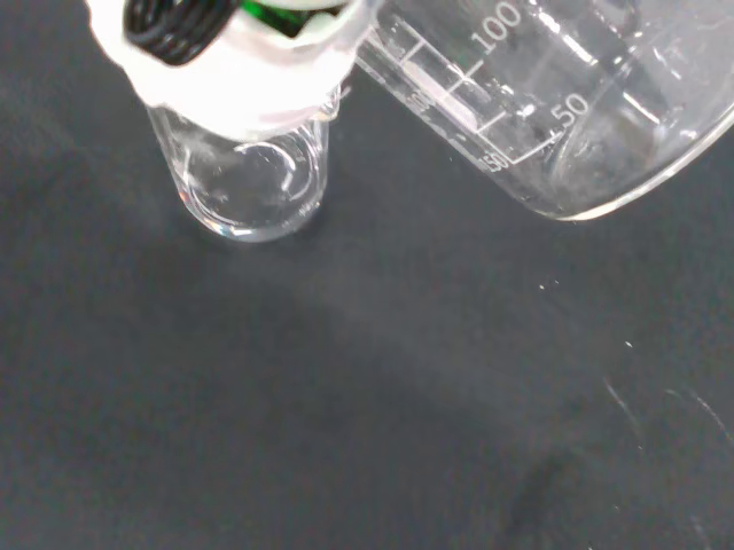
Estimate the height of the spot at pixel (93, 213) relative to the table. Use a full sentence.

Measured up from the table, the spot at pixel (93, 213) is at 0.0 cm.

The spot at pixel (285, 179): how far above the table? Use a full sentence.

The spot at pixel (285, 179) is 2.9 cm above the table.

